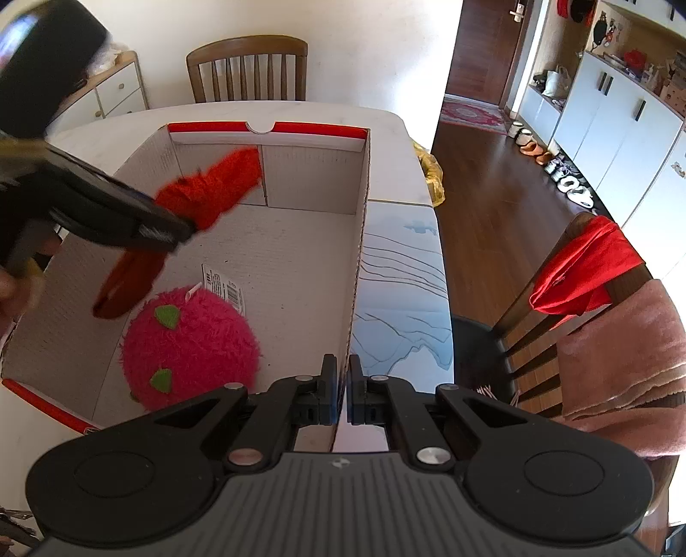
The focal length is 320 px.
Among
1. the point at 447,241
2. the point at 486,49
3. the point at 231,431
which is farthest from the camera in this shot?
the point at 486,49

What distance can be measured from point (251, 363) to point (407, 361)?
121 millimetres

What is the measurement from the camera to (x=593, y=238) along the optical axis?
13.81 inches

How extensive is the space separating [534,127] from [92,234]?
2.909 metres

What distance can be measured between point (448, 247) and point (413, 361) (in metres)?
1.183

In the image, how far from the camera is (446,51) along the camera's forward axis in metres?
0.923

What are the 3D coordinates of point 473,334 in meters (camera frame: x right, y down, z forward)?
(0.279, 0.105, 0.630)

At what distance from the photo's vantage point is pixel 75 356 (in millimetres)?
165

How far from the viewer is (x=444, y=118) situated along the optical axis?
6.900 feet

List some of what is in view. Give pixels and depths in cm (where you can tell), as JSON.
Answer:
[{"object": "pale blue printed sheet", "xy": [403, 279], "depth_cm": 29.4}, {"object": "white table", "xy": [386, 124], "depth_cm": 47.5}, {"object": "box", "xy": [313, 172], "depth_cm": 29.5}, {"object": "red cloth", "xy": [215, 193]}, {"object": "fuzzy pink plush ball", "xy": [189, 347], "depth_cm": 16.8}, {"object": "red garment", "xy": [579, 274], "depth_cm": 37.5}]

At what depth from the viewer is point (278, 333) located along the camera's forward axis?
0.254 meters

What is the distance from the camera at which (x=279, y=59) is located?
3.031 ft

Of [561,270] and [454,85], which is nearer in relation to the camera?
[561,270]

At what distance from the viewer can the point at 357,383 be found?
0.098 meters

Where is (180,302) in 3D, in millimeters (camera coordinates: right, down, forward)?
(-99, 11, 181)

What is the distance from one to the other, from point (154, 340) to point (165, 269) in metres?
0.146

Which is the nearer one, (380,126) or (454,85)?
(380,126)

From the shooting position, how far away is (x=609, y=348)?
0.308 metres
